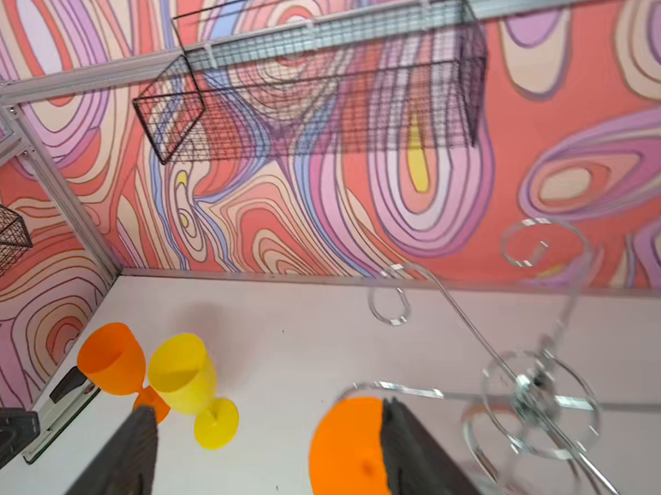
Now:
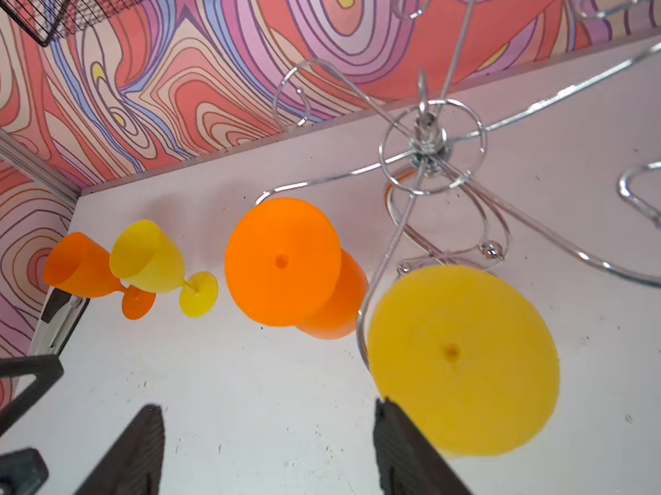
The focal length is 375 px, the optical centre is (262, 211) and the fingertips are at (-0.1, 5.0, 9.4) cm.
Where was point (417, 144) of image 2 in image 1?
[525, 395]
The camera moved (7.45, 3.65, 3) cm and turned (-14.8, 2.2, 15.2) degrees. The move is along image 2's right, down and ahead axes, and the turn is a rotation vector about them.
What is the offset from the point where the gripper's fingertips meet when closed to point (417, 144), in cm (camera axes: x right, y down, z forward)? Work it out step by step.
In image 1: (525, 395)
Lens distortion: small
With the camera's turn undone = (525, 395) rotated by (14.8, -2.2, -15.2) degrees = (512, 220)
Shift in x = 512 - 417 = 95 px
Pixels from centre = 512 - 262 = 250 px
Depth = (focal length * move right - pixels from centre * move ahead) / shift = (375 * 7.45 - 250 * 3) / 95 = (2793.75 - 750) / 95 = 2043.75 / 95 = 21.5 cm
Right of the camera: about 8.9 cm
Down from the camera: about -3.6 cm
From the fingertips = (right, down, depth) - fingertips = (8.9, -3.6, 21.5) - (-0.1, 5.0, 9.4) = (9.0, -8.6, 12.1) cm
Is that point where the fingertips would close? no
